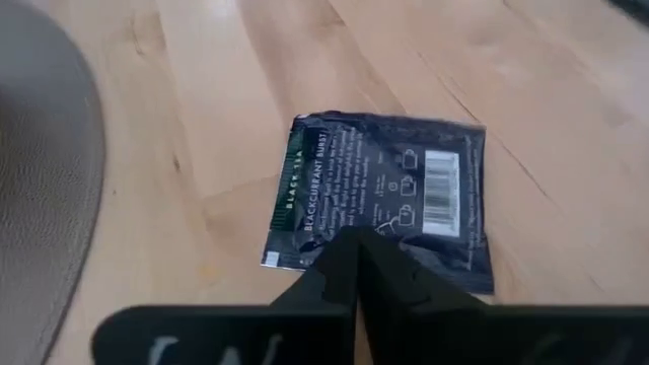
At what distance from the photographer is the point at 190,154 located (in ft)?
0.432

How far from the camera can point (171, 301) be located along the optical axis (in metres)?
0.103

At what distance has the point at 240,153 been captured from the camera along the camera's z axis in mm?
132

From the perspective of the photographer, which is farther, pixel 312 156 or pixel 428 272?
pixel 312 156

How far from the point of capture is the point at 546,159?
5.18 inches

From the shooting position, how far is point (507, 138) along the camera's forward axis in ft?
0.449

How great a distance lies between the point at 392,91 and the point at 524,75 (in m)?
0.066

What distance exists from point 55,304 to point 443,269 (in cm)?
12.3

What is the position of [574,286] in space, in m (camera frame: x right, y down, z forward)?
(0.081, 0.033, 0.106)

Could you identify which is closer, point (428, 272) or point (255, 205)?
point (428, 272)

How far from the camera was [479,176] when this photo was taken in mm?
121

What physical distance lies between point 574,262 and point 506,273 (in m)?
0.025

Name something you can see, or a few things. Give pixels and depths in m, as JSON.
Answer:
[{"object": "dark navy tea sachet", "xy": [380, 193], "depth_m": 0.118}]

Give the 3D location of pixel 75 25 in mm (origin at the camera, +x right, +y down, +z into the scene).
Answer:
(-135, -86, 174)

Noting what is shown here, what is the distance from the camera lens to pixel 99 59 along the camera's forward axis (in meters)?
0.161

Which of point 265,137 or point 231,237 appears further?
point 265,137

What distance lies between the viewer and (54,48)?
164 millimetres
